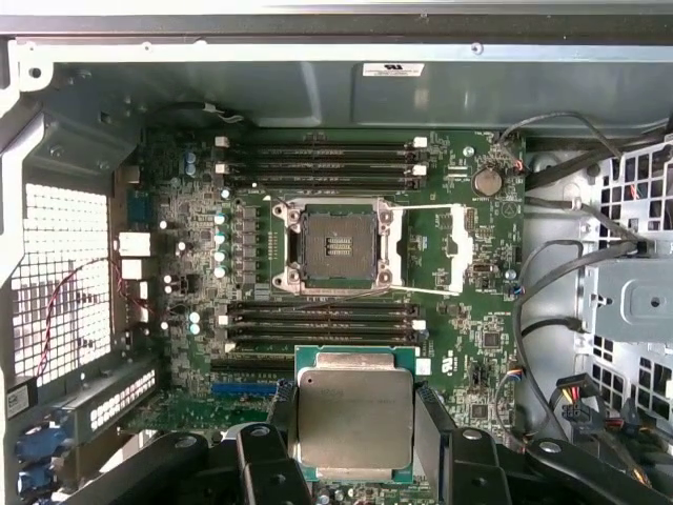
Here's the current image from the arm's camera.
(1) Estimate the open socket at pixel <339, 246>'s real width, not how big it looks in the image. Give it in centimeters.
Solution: about 8.7 centimeters
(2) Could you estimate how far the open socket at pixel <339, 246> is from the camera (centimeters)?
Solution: about 32.4 centimeters
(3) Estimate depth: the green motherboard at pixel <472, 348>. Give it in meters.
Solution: about 0.331 meters
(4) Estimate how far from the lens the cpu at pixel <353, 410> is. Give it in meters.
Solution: about 0.153 meters
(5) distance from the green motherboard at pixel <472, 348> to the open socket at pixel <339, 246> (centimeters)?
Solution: about 13.4 centimeters
